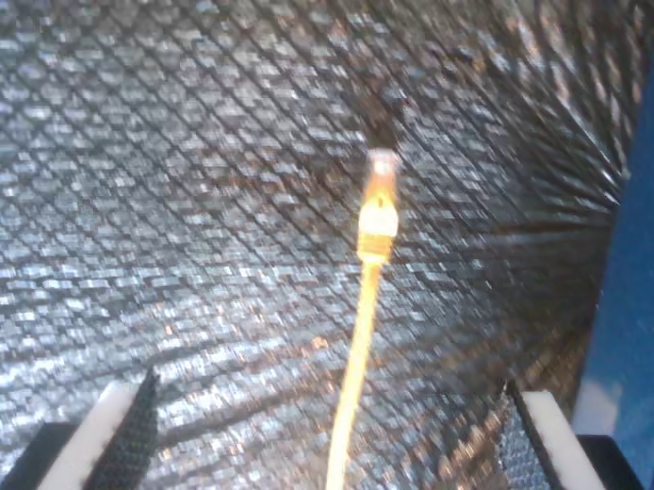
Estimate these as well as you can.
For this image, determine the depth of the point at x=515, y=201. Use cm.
23.4 cm.

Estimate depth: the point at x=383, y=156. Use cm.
22.3 cm.

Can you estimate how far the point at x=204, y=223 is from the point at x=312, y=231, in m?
0.039 m.

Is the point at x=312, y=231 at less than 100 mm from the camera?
No.

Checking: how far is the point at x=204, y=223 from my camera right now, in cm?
22.6 cm.

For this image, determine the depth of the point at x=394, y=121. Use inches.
8.6 in.

